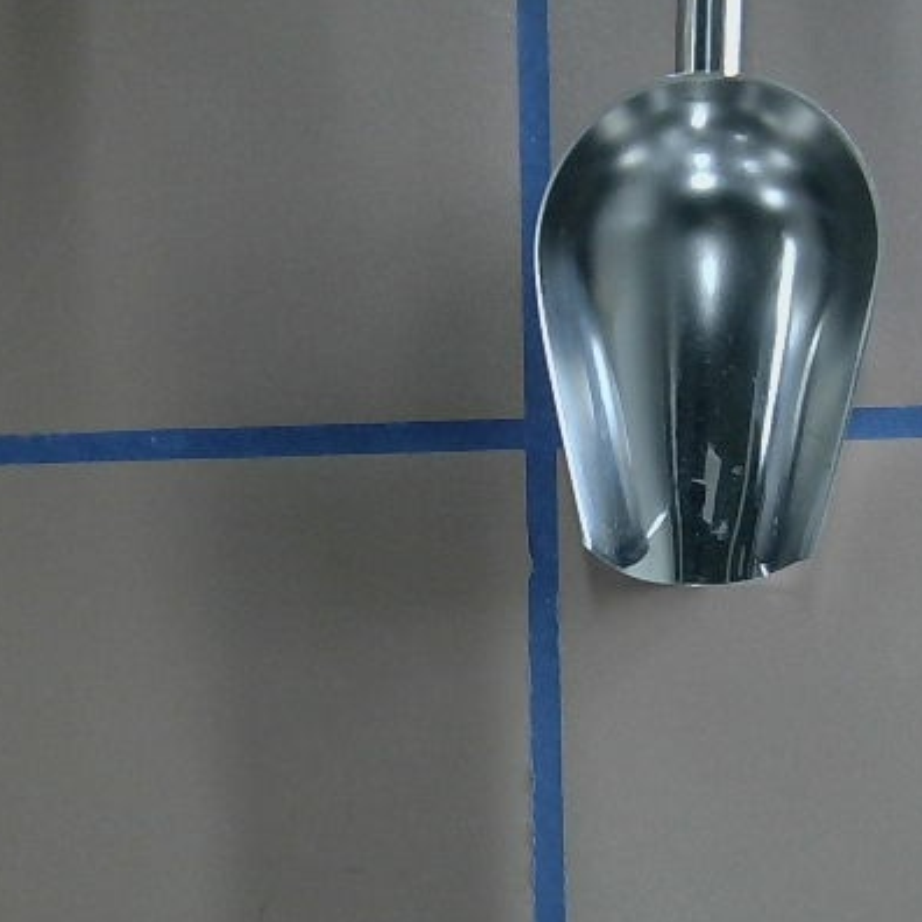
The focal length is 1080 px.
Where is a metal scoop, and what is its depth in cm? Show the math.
Pixel: (706, 383)
Edge pixels: (534, 263), (876, 263)
Size in the image = 876 - 534 = 342 px
True size: about 9.7 cm
Distance = focal length * true size / size in the image = 1080 * 9.7 / 342 = 30.6 cm
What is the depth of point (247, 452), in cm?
35.1
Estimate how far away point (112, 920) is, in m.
0.351
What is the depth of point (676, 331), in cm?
31.3
